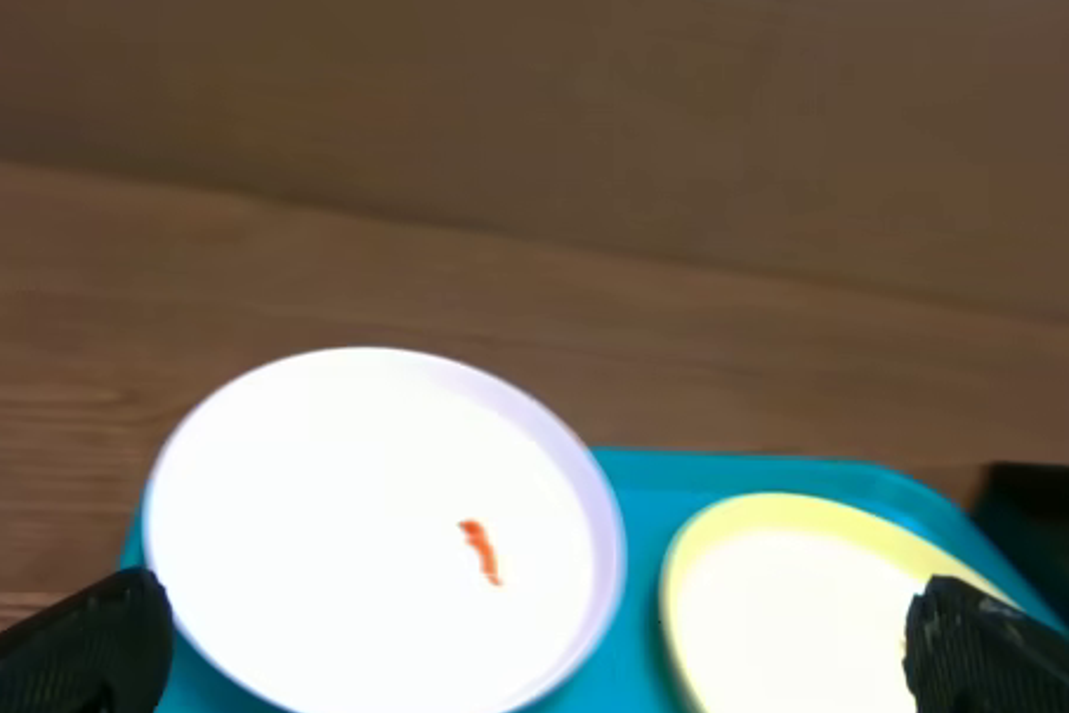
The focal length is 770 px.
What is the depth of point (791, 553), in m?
0.371
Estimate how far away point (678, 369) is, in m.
0.503
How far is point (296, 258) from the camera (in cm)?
51.4
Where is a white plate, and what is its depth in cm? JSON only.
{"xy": [329, 468], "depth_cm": 33.4}
